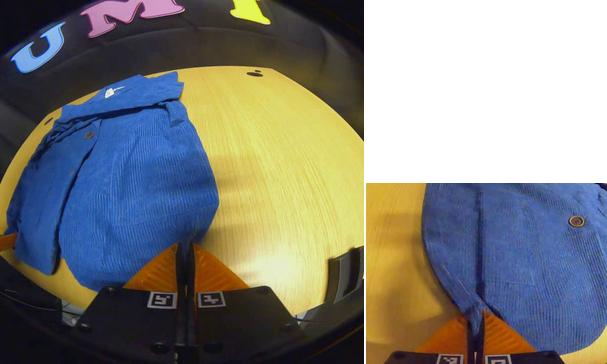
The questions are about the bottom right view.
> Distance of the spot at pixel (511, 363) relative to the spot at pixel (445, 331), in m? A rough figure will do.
~0.05 m
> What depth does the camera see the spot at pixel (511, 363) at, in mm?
The depth is 77 mm.
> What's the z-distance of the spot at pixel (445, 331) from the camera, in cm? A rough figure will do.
11 cm.
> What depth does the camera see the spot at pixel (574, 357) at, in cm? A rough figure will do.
It's roughly 15 cm from the lens.
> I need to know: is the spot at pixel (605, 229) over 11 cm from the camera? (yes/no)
Yes.
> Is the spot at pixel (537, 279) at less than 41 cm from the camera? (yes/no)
Yes.
